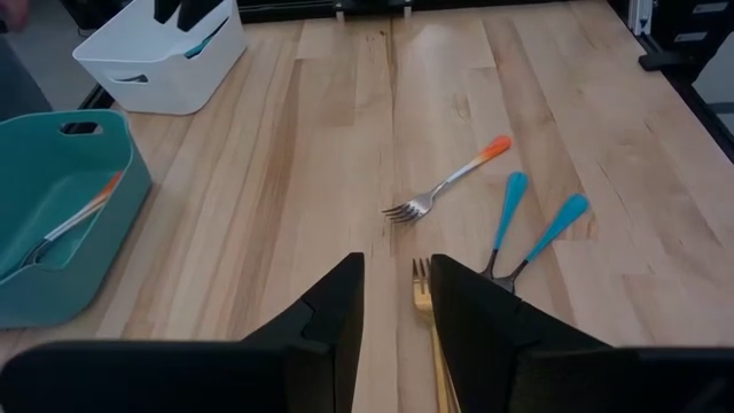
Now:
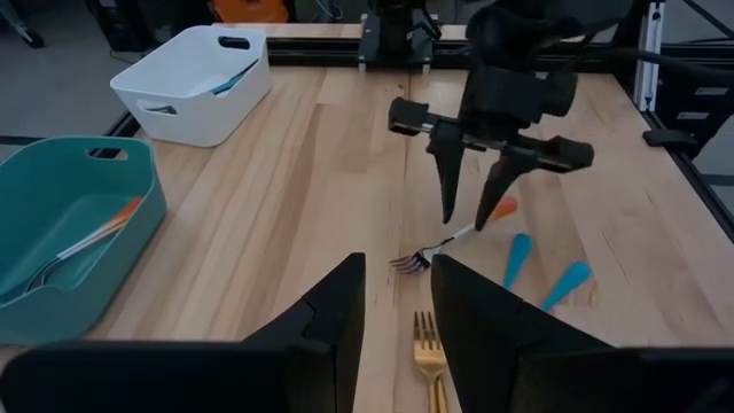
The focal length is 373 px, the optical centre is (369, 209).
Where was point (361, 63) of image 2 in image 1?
[339, 11]
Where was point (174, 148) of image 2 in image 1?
[152, 119]
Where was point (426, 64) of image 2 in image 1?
[407, 7]
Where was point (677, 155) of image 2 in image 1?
[674, 78]
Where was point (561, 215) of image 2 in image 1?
[556, 150]
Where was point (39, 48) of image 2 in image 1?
[5, 33]
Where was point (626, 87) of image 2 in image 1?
[620, 12]
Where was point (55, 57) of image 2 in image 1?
[20, 41]
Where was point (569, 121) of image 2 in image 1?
[560, 50]
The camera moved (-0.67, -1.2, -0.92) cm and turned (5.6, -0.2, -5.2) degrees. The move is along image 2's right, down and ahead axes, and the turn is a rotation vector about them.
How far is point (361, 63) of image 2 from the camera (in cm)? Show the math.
Match in image 1: (339, 11)
Lens distortion: small
Without the rotation = (339, 11) rotated by (-5.6, 0.2, 5.2) degrees = (357, 54)
Parallax in y = 54 - 63 = -9 px, too small to triangulate
Depth ≈ 62.0 cm
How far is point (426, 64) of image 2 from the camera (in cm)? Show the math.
Match in image 1: (407, 7)
Lens distortion: small
Without the rotation = (407, 7) rotated by (-5.6, 0.2, 5.2) degrees = (422, 56)
Parallax in y = 56 - 64 = -8 px, too small to triangulate
Depth ≈ 61.3 cm
